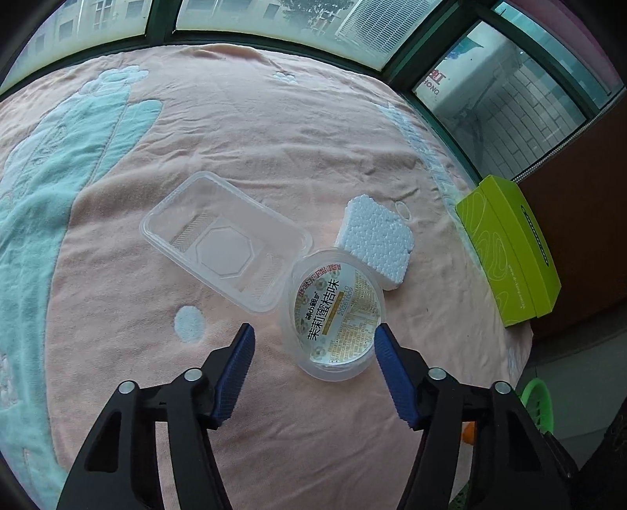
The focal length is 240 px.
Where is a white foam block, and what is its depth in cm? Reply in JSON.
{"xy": [373, 232], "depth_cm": 17.4}
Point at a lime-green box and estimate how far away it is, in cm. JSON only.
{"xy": [499, 222], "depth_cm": 25.7}
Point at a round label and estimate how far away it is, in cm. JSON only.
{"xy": [336, 307], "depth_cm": 12.4}
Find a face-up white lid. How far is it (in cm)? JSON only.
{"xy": [231, 241], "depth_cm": 15.0}
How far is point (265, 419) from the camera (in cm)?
11.4
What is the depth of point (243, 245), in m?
0.153
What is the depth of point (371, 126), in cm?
31.3
